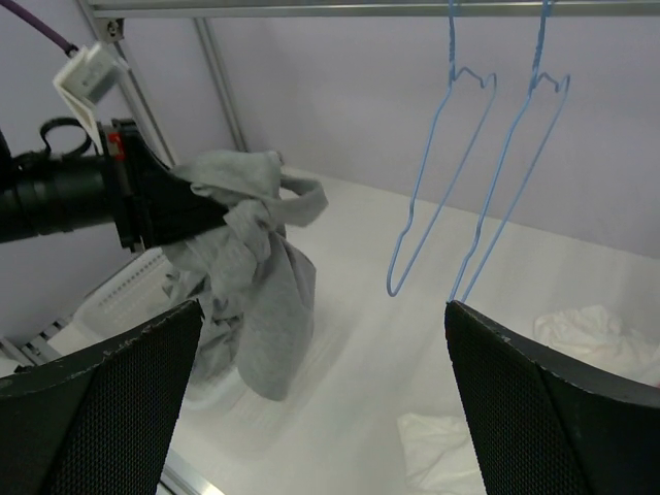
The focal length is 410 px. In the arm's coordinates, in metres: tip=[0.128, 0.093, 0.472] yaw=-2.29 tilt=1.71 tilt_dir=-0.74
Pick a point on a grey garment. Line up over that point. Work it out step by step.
Grey garment: at (253, 283)
Where the gripper would land: below the picture
Error right in the picture ≈ -0.087 m
Error up in the picture ≈ 0.169 m
Picture right, in the arm's axes = (cos(yaw), sin(yaw)) = (cos(-2.29), sin(-2.29)) = (-0.659, -0.752)
Picture up, in the arm's axes = (-sin(yaw), cos(yaw)) = (0.752, -0.659)
Move = error right × picture right + error up × picture up = -0.087 × (-0.659, -0.752) + 0.169 × (0.752, -0.659) = (0.184, -0.046) m
Target = tip + move = (0.128, 0.093) + (0.184, -0.046) = (0.312, 0.047) m
Length of the move = √(0.184² + (-0.046)²) = 0.190 m
Lined up already (within 0.02 m)? 0.190 ≥ 0.02, so no
